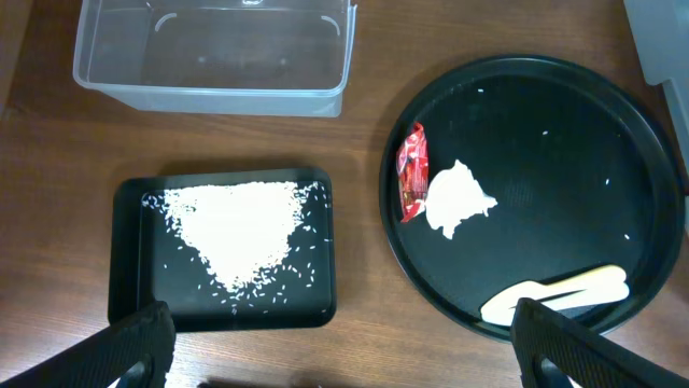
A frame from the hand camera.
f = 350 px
> Suppose the photo fades out column by column, beginning on the right. Is the black tray at pixel x=156, y=274 gone before the middle of the picture?
[A] no [B] yes
[A] no
> Which would hide a larger part of the camera image when carried close to the lens, the black tray at pixel x=156, y=274 or the red snack wrapper?
[A] the red snack wrapper [B] the black tray
[B] the black tray
> Sweeping sideways from the photo's centre, which direction gets you to the edge without ever passing the black tray at pixel x=156, y=274, right or left?
[A] right [B] left
[A] right
> Would a sticker reading 'bigger of the pair' be misplaced if it went on the red snack wrapper rather than the black tray at pixel x=156, y=274?
[A] no [B] yes
[B] yes
